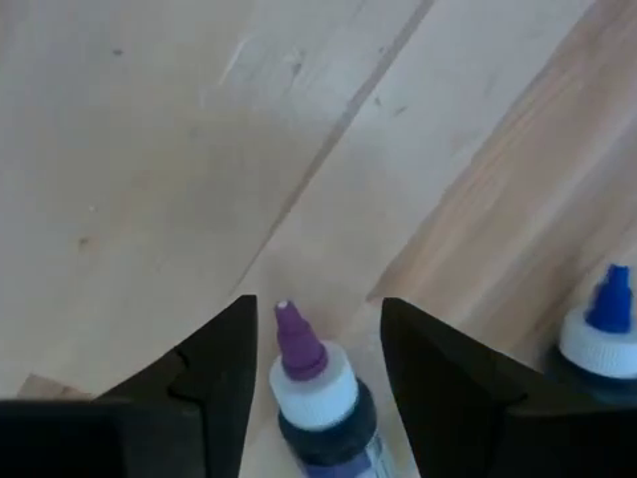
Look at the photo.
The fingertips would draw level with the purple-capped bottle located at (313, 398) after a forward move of 0.5 in.
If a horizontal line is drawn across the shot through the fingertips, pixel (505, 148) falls above it.
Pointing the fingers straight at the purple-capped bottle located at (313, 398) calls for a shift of 0.0 in left and 1.5 in down.
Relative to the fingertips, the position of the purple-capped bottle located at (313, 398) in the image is lower.
